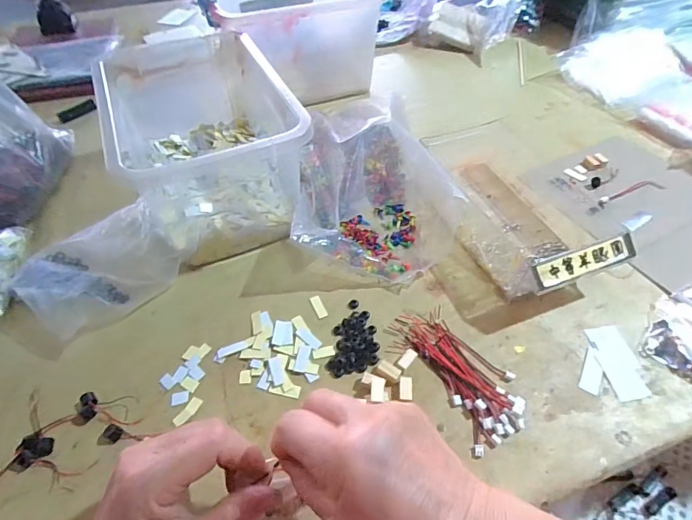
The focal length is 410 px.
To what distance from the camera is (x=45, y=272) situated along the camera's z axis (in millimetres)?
428

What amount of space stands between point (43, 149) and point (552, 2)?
1031mm

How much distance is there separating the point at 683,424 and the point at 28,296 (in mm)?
620

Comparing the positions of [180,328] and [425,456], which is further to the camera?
[180,328]

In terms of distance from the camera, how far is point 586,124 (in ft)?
2.173

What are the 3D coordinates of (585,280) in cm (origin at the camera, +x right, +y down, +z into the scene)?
(26.7, 2.3, 45.6)

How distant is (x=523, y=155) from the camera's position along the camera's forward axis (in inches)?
23.53

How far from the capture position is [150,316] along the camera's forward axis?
1.386 feet

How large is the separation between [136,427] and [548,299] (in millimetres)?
418

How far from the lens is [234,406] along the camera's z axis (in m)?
0.363

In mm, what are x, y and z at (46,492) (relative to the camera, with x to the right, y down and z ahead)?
(-234, 182, 319)

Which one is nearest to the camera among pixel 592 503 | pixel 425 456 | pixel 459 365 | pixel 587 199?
pixel 425 456

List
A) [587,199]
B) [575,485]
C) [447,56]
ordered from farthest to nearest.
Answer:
[447,56]
[587,199]
[575,485]

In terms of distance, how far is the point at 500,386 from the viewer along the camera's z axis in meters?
0.372

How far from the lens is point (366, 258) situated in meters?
0.462

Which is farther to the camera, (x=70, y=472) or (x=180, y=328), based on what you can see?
(x=180, y=328)

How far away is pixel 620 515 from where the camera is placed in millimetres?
659

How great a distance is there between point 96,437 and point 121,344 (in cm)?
8.5

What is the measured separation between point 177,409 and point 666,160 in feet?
2.332

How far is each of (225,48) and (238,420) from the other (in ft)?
1.569

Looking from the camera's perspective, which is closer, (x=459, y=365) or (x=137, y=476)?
(x=137, y=476)

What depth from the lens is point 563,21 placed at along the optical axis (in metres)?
0.923

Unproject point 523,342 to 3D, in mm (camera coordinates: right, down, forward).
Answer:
(176, 82, 405)
